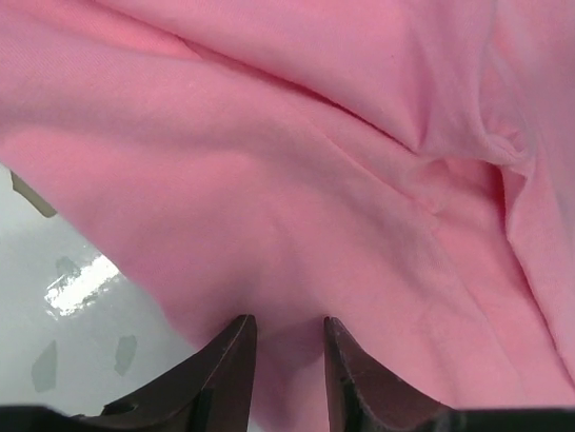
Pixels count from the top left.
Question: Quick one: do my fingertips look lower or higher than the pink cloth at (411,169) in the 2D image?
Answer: lower

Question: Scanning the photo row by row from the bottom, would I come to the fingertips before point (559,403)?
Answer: no

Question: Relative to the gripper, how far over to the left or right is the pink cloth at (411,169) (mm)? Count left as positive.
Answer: -44

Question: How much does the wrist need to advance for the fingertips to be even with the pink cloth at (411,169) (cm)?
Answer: 4.1

